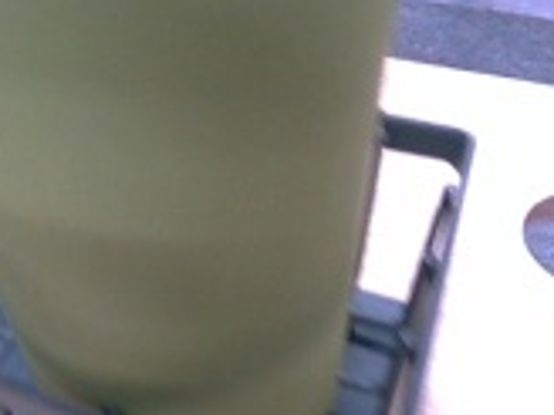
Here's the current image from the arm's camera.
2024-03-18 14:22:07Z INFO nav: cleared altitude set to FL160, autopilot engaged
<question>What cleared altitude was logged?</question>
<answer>FL160</answer>
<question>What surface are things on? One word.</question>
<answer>Table</answer>
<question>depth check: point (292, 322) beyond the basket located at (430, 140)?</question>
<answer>No</answer>
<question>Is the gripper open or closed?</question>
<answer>Can't tell from this view</answer>
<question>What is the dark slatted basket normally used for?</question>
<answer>It is normally used for holding or carrying things.</answer>
